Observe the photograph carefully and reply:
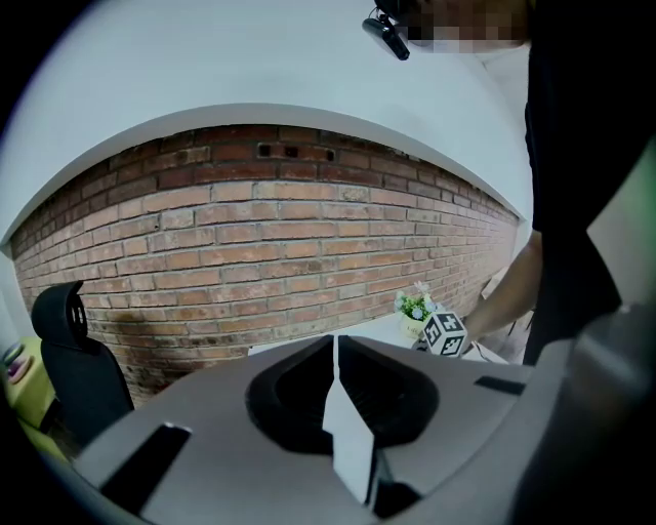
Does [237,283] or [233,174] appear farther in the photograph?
[237,283]

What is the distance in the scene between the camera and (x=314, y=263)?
0.501 m

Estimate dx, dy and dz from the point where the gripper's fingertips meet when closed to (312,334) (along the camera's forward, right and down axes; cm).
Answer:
(45.8, -8.1, 23.2)

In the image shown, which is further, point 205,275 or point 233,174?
point 205,275

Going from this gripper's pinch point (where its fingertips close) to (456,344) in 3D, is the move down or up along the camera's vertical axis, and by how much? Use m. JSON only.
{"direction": "down", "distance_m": 0.117}

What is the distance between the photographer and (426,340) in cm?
30.1

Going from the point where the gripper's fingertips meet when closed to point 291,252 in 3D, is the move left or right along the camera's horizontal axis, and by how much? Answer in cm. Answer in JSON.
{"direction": "left", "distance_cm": 12.9}

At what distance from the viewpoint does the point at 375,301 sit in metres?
0.640

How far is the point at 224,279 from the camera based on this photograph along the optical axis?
0.414 m

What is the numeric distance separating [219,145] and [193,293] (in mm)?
449

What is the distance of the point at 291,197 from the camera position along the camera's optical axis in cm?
42.6

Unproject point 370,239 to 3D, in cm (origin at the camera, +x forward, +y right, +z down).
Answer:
(55.3, 14.6, -8.3)

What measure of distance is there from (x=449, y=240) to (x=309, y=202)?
2.585 ft

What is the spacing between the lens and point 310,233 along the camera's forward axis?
1.548 feet

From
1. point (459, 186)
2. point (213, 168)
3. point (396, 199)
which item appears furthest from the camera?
point (459, 186)

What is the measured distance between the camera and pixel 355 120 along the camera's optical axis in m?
0.302

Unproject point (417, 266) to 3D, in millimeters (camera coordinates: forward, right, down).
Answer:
(683, 415, 20)

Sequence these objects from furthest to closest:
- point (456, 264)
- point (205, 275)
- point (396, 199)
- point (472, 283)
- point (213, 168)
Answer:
1. point (472, 283)
2. point (456, 264)
3. point (396, 199)
4. point (205, 275)
5. point (213, 168)

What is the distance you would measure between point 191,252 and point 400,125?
701 millimetres

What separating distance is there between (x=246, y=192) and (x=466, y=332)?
0.635 metres

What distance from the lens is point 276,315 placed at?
499 mm

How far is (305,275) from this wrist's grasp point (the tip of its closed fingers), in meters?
0.404

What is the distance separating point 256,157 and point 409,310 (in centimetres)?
71.2

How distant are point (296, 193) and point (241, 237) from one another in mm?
206

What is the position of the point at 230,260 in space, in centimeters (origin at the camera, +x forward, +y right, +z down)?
(40.8, -29.7, -0.3)

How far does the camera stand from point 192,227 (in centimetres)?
34.6

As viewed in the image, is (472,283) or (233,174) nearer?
(233,174)
